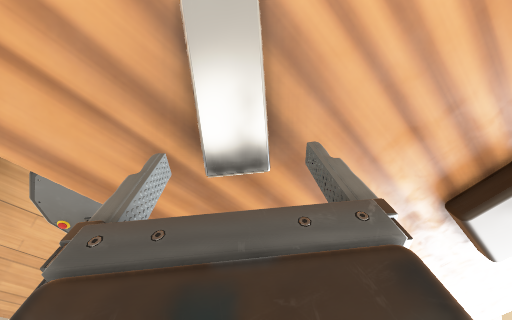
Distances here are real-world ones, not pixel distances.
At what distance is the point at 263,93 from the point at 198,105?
45mm

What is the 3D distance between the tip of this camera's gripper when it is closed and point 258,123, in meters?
0.04

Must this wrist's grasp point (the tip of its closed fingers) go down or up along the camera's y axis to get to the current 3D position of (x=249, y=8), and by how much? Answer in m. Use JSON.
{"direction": "up", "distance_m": 0.093}

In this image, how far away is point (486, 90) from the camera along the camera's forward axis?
0.18 metres

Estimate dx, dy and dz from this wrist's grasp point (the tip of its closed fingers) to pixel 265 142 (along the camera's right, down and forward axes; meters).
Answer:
(0.021, -0.011, -0.016)

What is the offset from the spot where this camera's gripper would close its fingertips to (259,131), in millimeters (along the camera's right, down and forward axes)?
(17, -19, -18)

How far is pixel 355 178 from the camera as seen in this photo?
0.11 metres

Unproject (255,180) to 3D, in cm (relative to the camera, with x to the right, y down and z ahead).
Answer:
(-0.1, 2.1, 20.7)

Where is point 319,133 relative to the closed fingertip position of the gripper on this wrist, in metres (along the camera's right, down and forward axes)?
(0.073, -0.023, 0.024)

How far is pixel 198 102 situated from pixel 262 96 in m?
0.04

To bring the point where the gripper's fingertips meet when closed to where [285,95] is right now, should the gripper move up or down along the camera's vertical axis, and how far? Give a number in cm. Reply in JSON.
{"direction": "up", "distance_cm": 5.2}

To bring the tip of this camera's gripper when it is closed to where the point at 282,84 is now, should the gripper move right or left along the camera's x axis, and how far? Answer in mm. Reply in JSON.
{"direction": "right", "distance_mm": 36}

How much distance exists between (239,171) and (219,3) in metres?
0.11

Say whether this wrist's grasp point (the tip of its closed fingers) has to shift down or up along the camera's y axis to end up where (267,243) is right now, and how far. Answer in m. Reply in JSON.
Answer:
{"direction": "down", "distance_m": 0.028}

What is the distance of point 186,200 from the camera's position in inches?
8.35

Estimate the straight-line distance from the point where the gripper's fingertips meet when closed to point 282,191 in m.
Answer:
0.08

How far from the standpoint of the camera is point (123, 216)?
3.87 inches

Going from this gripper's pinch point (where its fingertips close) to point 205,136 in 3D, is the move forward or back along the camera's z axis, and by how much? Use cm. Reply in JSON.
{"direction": "back", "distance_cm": 2.0}

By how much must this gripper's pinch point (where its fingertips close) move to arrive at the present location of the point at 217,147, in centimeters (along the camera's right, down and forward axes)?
(-1.4, -0.8, -1.7)

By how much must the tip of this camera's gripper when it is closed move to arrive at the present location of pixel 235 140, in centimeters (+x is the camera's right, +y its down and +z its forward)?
(-0.1, -1.3, -1.8)
